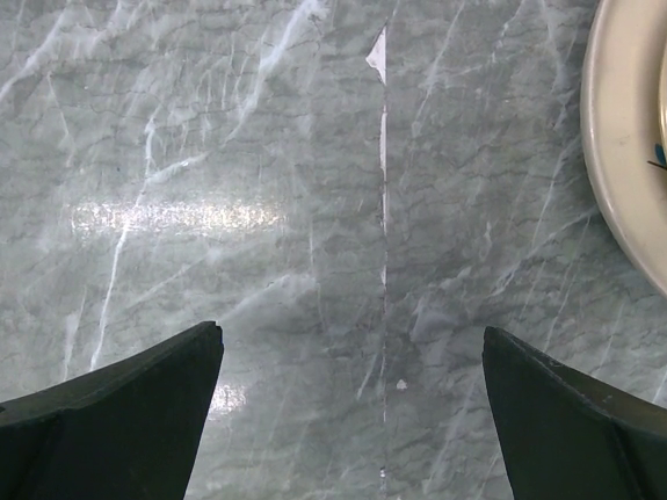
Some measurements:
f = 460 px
Determine the left-right offset of the larger cream plate at pixel x=666, y=246 from the fingertips. I need it in metres. No need to be exact. Just the number. Positive means left.
-0.13
Looking down the gripper's axis, how far ahead of the tips is the larger cream plate at pixel x=666, y=246, in metres? No need to be exact. Just the number.
0.05
